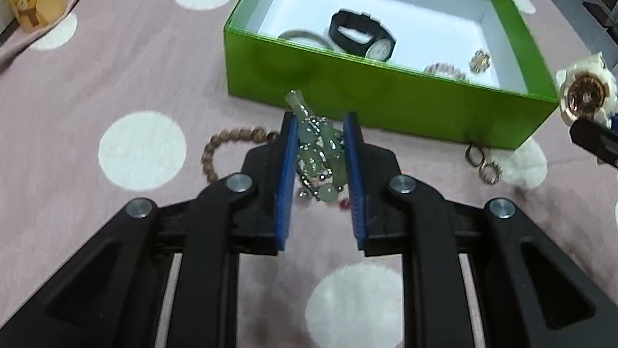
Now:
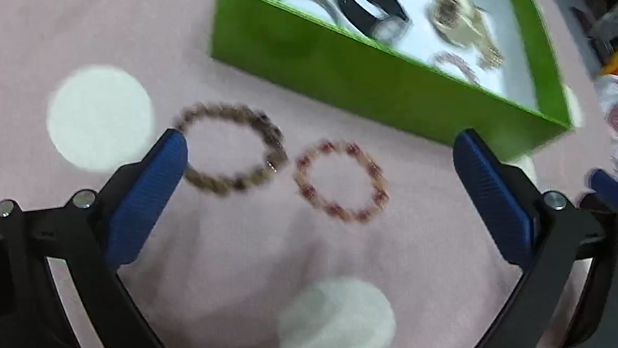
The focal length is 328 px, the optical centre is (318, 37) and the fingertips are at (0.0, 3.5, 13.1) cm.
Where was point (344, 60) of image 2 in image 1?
[343, 80]
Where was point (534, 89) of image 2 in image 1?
[523, 76]
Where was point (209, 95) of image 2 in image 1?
[231, 123]
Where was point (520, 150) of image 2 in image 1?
[522, 135]
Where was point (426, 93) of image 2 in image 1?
[420, 97]
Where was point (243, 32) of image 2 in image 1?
[252, 69]
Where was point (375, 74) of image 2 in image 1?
[372, 89]
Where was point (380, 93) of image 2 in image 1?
[379, 104]
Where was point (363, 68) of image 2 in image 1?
[361, 84]
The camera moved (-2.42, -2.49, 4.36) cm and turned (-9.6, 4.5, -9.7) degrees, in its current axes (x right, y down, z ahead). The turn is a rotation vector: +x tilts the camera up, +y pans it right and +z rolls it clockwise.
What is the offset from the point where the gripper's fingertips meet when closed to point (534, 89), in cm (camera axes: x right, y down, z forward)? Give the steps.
In image 1: (523, 76)
Lens distortion: too large to triangulate
Estimated depth ≈ 25.4 cm
Right of the camera ≈ 20.0 cm
Down from the camera ≈ 4.9 cm
Offset = (right, down, depth) − fingertips = (20.0, 4.9, 25.4) − (0.0, 3.5, 13.1) = (20.0, 1.4, 12.3) cm
Is that point where the fingertips would close? no
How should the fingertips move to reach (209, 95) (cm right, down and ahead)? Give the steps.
In image 1: (231, 123)
Lens distortion: small
Without the rotation = (231, 123) rotated by (9.6, -4.5, 9.7) degrees = (197, 50)
Parallax in y = 50 − 95 = -45 px
Pixels from centre = 50 − 37 = 13 px
Depth = (focal length × move down − pixels from centre × move ahead) / parallax = (328 × (-2.49) − 13 × 4.36) / (-45) = (-816.72 − 56.68) / (-45) = -873.4 / (-45) = 19.4 cm
Right of the camera ≈ -6.8 cm
Down from the camera ≈ 3.6 cm
Offset = (right, down, depth) − fingertips = (-6.8, 3.6, 19.4) − (0.0, 3.5, 13.1) = (-6.8, 0.1, 6.3) cm
Is that point where the fingertips would close? no
